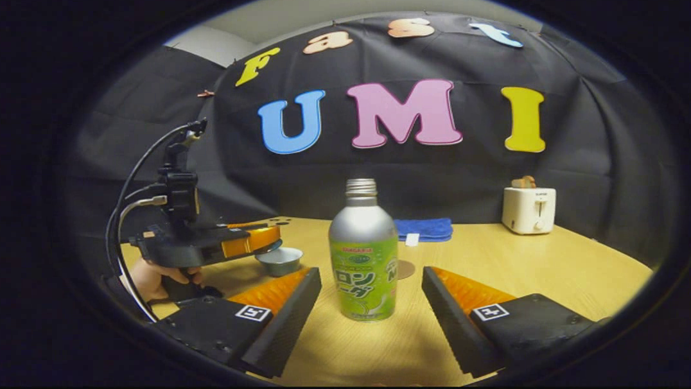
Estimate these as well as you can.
Depth comparison of point [370, 219] and point [372, 125]: the farther is point [372, 125].
Depth comparison of point [359, 306] and point [408, 69]: the farther is point [408, 69].
Relative to the camera, point [286, 236] sits at a depth of 24.8 inches.
The z-distance from the camera to point [402, 153] is 25.4 inches.
Point [511, 188] appears at a camera distance of 19.3 inches.
The distance from point [511, 188] to point [402, 153] is 15.3 inches.
